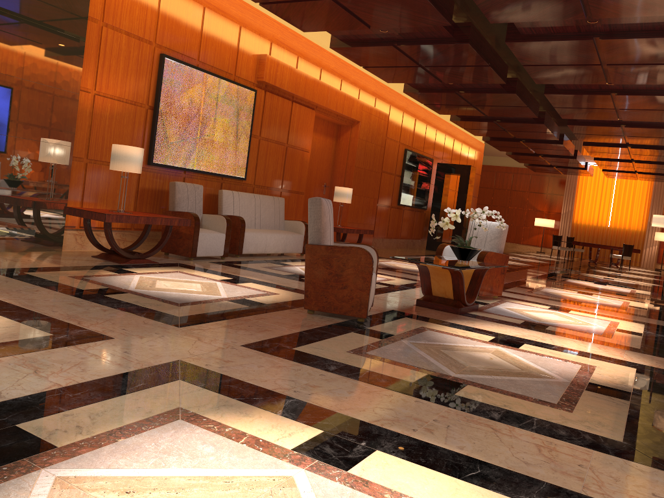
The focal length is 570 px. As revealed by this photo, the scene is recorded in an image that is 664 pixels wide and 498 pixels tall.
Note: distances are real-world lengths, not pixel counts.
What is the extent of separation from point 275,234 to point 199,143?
180 centimetres

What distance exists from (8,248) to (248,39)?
15.6 ft

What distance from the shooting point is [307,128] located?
1064 cm

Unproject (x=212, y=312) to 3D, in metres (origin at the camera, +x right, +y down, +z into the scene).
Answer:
(-0.90, 0.65, 4.32)

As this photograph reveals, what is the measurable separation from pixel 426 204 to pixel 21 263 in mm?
12302

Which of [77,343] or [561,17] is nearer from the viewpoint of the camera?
[77,343]

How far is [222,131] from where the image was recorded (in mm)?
8583

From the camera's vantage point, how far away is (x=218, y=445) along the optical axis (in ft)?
6.78

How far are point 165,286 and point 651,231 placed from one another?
23.6 metres

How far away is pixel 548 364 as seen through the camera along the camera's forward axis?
4023 millimetres

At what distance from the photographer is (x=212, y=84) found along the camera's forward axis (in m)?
8.28

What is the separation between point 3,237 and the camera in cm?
593

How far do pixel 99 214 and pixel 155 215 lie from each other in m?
0.85

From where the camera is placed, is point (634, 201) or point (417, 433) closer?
point (417, 433)

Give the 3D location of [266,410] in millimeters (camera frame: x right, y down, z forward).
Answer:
(-283, 792, 2472)

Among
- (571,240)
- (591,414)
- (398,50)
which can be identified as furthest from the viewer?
(571,240)

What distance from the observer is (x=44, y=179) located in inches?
246

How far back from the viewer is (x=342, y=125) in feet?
40.3

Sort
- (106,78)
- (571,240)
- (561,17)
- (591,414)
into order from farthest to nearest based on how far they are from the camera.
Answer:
(571,240) → (106,78) → (561,17) → (591,414)

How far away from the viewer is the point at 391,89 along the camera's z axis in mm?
13570

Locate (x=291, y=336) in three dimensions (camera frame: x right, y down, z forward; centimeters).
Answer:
(-27, 74, 386)

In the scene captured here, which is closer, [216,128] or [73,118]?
[73,118]

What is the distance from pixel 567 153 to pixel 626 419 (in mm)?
15019
